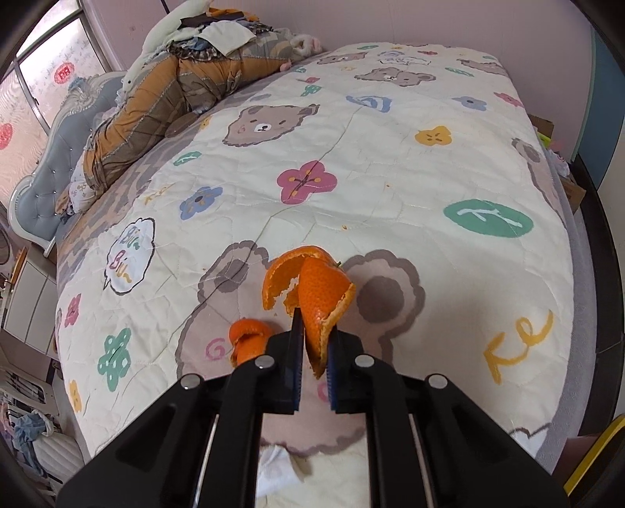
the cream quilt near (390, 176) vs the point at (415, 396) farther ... the cream quilt near (390, 176)
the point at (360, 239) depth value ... 22.1 centimeters
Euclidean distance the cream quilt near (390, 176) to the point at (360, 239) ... 10.5 centimeters
